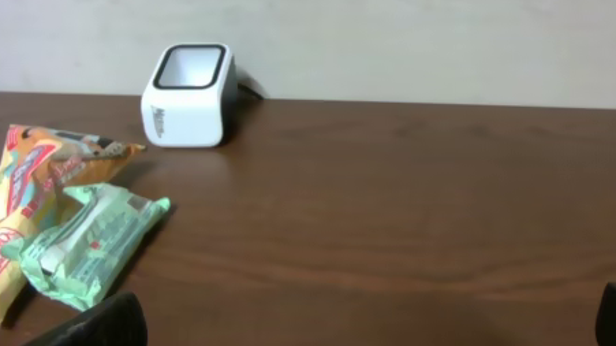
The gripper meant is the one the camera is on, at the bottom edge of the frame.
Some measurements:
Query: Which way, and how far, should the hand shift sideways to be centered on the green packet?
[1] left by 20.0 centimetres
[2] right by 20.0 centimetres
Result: [1] left by 20.0 centimetres
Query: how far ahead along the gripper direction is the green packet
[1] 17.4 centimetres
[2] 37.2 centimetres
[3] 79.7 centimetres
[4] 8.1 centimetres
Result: [1] 17.4 centimetres
